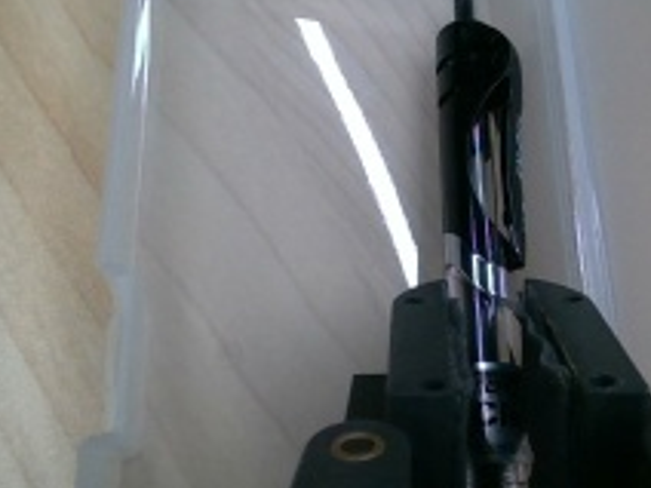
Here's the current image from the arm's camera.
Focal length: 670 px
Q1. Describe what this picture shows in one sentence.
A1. A robot gripper's dark jaws are around a shiny black pen over a clear plastic container on a light wooden surface.

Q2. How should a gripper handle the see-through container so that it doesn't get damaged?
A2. Hold it gently by its sides, without squeezing hard, since thin plastic can bend or crack.

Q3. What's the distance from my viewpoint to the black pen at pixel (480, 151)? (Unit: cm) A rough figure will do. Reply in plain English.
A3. Approximately 10 centimetres.

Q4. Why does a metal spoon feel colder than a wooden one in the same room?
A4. Metal conducts heat away from your hand faster than wood does.

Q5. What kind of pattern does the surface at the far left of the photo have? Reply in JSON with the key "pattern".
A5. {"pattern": "wood grain"}

